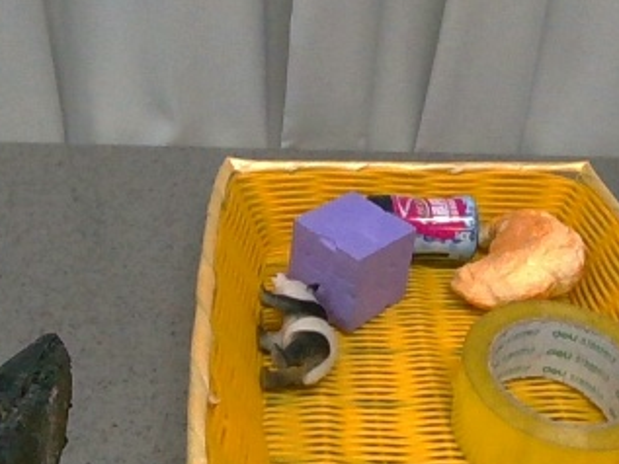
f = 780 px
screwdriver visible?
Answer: nope
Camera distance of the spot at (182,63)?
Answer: 670mm
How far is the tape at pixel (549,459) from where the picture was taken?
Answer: 383mm
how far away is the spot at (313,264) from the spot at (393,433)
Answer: 118mm
